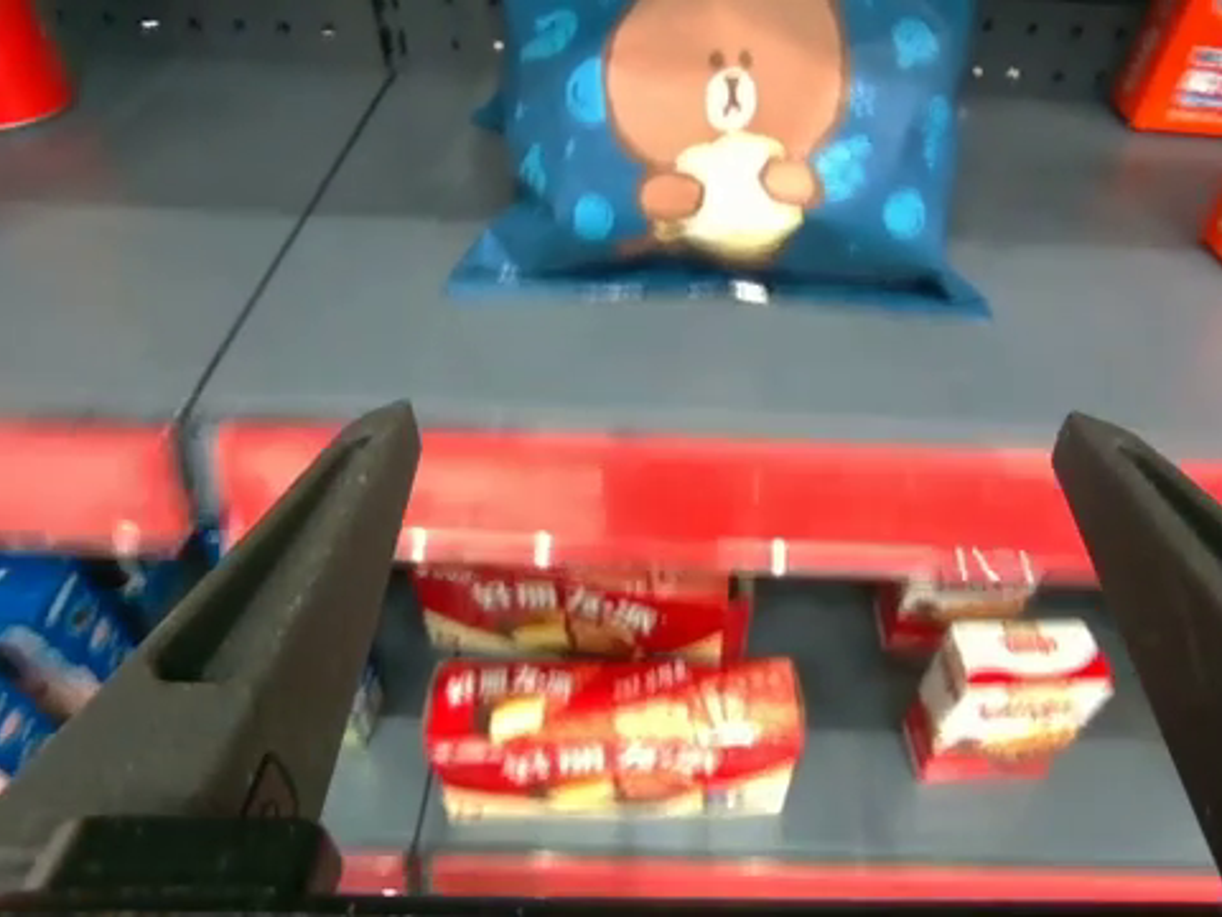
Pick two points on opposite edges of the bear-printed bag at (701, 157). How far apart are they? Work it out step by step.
True span ≈ 16.5 cm
Edges: (512, 157), (955, 157)
Span in pixels = 955 - 512 = 443 px
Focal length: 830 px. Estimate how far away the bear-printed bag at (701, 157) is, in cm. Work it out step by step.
Depth = focal length * true span / span in pixels = 830 * 16.5 / 443 = 30.9 cm
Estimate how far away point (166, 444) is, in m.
0.27
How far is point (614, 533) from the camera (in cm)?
28.6
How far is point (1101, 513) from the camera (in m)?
0.11
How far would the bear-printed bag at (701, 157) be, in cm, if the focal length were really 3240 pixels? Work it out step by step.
Depth = focal length * true span / span in pixels = 3240 * 16.5 / 443 = 120.7 cm
